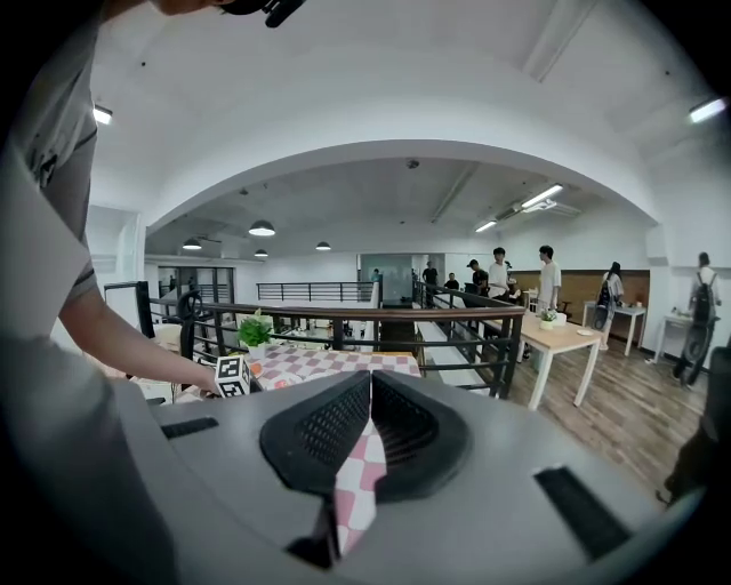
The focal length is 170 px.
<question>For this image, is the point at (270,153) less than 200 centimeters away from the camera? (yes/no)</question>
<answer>yes</answer>
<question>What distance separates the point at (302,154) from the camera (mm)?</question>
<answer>The point at (302,154) sits about 1056 millimeters away.</answer>
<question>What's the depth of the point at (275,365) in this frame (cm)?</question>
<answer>Depth: 80.0 centimeters.</answer>
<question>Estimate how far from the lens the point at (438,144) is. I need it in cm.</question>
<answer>95.1 centimeters, roughly.</answer>
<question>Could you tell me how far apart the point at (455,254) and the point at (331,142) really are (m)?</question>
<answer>It's about 5.467 meters.</answer>
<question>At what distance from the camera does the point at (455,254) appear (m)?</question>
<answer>I'd estimate 5.486 meters.</answer>
